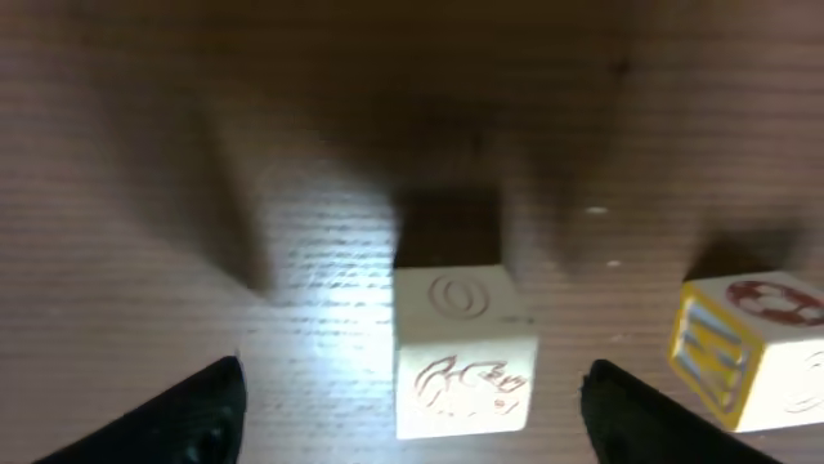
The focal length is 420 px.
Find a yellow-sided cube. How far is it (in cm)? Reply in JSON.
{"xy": [753, 348], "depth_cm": 9.9}
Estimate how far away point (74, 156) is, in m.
0.096
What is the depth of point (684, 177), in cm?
11.0
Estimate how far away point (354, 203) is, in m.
0.106
